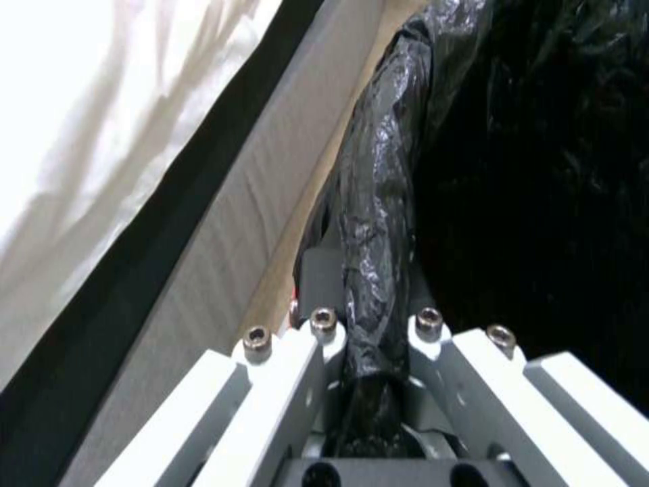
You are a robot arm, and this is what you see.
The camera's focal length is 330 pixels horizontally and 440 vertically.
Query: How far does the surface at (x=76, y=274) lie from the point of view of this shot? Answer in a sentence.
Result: The surface at (x=76, y=274) appears at a camera distance of 24.4 centimetres.
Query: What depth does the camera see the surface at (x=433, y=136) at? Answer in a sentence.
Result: From where the picture was taken, the surface at (x=433, y=136) is about 13.9 centimetres away.
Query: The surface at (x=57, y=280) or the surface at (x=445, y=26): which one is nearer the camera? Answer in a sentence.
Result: Checking the surface at (x=57, y=280) against the surface at (x=445, y=26), the one with less depth is the surface at (x=445, y=26).
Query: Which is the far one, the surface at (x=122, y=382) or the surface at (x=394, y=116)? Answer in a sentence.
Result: Seen from the camera, of the surface at (x=122, y=382) and the surface at (x=394, y=116) the further one is the surface at (x=122, y=382).
